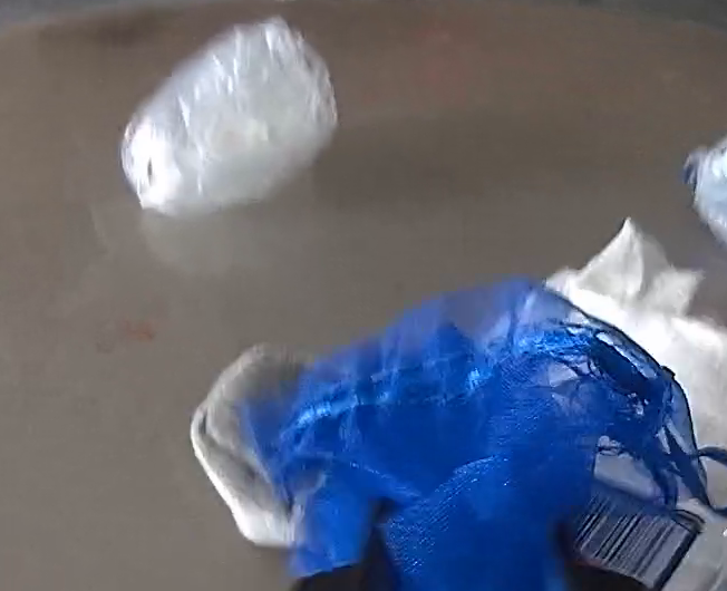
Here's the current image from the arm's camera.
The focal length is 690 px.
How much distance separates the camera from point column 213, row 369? ~9.2 inches
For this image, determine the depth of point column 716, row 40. ~19.4 inches
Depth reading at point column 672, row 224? ~11.8 inches
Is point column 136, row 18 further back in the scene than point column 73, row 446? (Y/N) Y
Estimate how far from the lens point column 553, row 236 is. ~11.4 inches
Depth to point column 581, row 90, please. ~15.6 inches
